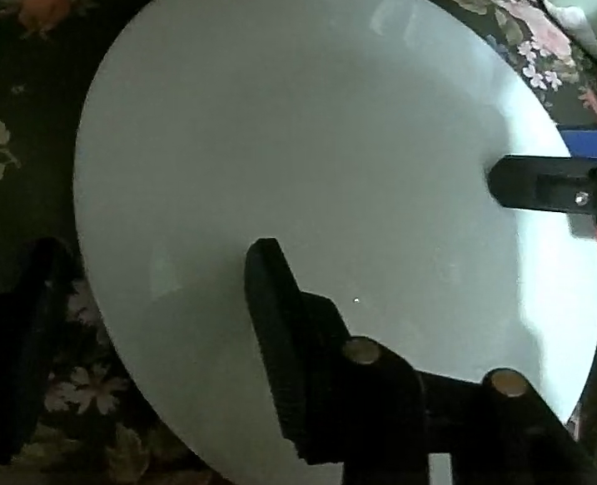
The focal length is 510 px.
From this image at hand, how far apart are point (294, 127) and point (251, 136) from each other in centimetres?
1.5

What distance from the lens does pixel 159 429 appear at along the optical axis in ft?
0.36

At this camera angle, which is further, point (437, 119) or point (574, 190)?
point (437, 119)

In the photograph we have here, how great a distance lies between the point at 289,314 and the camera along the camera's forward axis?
0.323 ft

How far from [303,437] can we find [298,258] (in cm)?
6.7

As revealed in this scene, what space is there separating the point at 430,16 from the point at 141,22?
0.401 feet

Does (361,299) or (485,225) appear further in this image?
(485,225)

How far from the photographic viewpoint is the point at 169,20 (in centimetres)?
13.3

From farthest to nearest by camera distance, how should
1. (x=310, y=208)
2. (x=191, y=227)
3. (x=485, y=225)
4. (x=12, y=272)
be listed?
(x=485, y=225)
(x=310, y=208)
(x=191, y=227)
(x=12, y=272)

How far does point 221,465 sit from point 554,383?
0.12 meters

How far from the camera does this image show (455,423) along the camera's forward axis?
3.18 inches

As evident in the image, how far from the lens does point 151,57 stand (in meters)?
0.13

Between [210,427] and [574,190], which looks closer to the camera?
[210,427]

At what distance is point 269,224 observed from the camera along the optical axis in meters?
0.14

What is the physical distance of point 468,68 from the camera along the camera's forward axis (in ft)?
0.64

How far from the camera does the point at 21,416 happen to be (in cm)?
6.8

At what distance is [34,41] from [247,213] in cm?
8.1

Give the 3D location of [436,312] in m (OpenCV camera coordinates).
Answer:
(0.043, 0.023, 0.154)

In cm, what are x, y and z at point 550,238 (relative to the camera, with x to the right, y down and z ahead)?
(10.1, 0.4, 18.5)

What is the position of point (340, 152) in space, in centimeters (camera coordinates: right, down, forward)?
(1.3, -2.7, 15.7)

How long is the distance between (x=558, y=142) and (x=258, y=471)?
174 millimetres

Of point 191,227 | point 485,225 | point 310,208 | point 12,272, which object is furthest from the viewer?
point 485,225

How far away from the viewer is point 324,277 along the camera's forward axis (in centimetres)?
14.2
